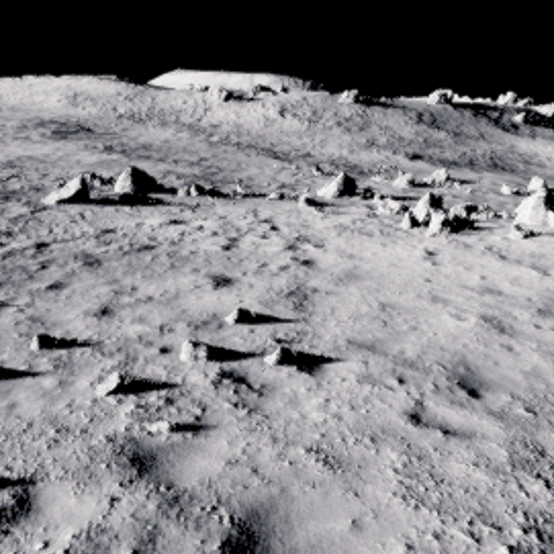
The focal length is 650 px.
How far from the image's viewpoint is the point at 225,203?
96.3ft

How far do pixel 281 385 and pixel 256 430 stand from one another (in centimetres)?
123

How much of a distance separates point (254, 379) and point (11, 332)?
4.12m

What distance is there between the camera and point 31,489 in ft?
18.1

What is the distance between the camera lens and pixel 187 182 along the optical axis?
3849 centimetres

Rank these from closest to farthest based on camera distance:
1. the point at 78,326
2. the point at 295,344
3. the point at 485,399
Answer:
1. the point at 485,399
2. the point at 295,344
3. the point at 78,326

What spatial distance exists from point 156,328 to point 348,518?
5586mm

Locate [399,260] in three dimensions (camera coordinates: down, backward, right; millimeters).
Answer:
(-344, -15198, 2881)

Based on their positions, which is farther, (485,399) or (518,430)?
(485,399)

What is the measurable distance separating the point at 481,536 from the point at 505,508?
0.50 meters

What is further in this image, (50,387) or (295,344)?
(295,344)

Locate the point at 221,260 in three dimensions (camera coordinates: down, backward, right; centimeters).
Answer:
(-34, -1545, -127)

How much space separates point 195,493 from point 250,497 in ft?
1.55

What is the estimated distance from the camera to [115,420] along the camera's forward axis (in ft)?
22.5

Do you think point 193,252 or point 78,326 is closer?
point 78,326

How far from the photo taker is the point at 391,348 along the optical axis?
29.8 feet

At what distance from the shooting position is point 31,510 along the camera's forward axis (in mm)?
5231

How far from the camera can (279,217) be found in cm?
2432

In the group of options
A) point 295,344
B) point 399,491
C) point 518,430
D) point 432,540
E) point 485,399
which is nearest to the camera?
point 432,540

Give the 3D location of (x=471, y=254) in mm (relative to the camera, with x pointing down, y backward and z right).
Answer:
(-507, -15743, 4725)

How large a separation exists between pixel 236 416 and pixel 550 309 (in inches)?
255

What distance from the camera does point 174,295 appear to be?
12.1 meters

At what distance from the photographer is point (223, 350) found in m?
9.04
